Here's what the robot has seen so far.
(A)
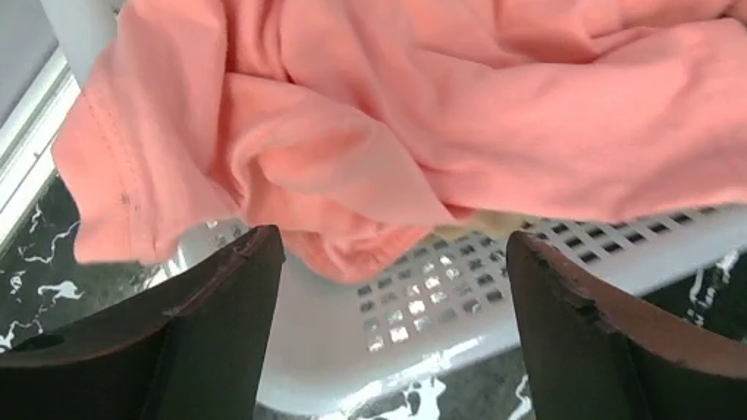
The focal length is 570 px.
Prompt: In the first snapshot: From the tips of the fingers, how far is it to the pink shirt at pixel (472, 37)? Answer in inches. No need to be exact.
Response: 5

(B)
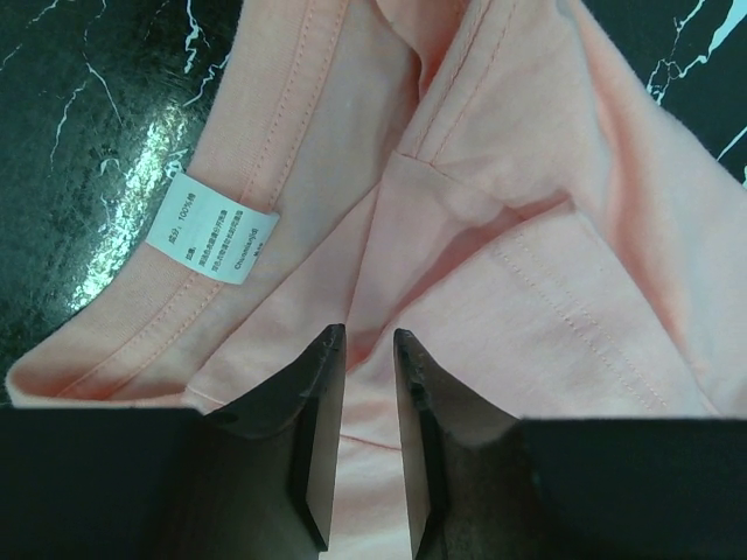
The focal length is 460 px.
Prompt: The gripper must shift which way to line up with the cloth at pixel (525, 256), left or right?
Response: right

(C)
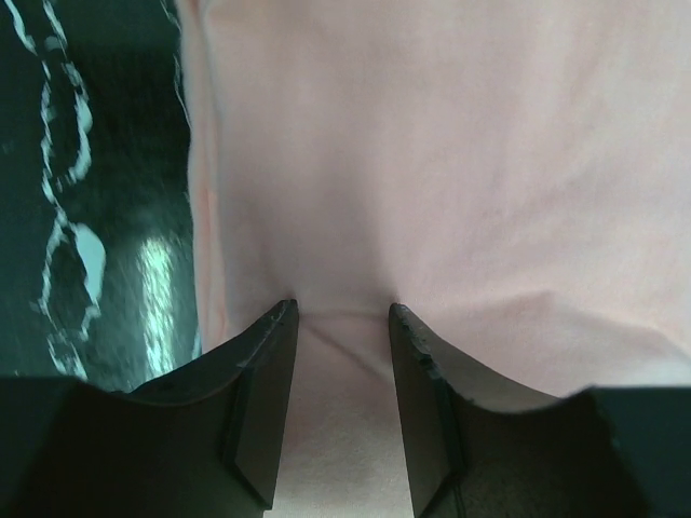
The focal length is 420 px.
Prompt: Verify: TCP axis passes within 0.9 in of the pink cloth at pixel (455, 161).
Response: no

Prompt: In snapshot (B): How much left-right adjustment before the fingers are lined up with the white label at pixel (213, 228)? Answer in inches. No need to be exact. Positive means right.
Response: -2

